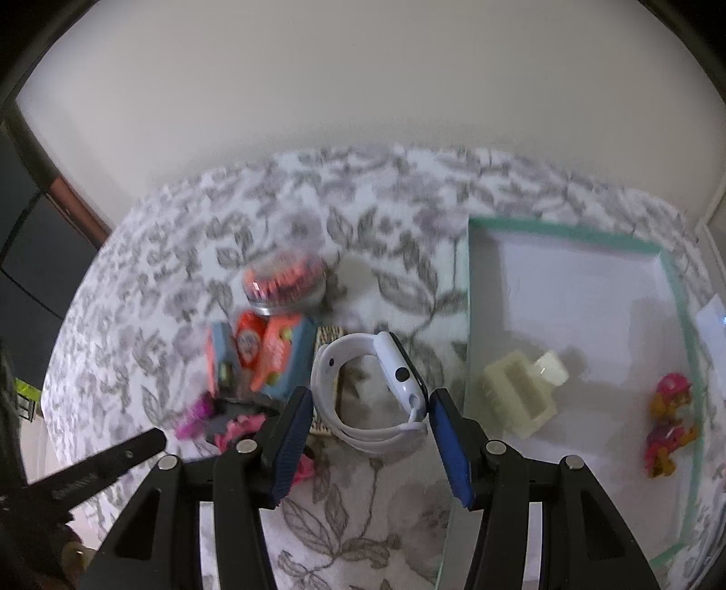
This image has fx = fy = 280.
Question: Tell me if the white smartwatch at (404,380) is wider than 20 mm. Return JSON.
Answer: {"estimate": true}

